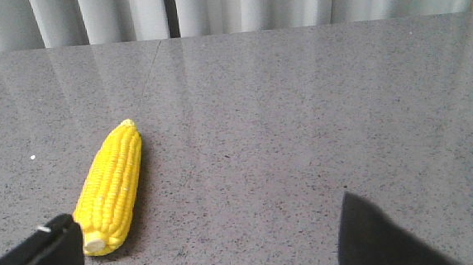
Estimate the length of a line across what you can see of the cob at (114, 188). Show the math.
True span ≈ 4.8 cm
Opposite edges: (85, 180), (136, 194)
Span in pixels = √((136 - 85)² + (194 - 180)²) = 53 px
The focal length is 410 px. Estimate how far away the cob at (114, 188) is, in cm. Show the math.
Distance = focal length · true span / span in pixels = 410 · 4.8 / 53 = 37.1 cm
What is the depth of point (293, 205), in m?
0.376
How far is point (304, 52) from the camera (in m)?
0.637
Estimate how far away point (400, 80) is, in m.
0.538
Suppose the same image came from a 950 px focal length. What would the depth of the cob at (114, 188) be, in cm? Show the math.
Distance = focal length · true span / span in pixels = 950 · 4.8 / 53 = 86.0 cm
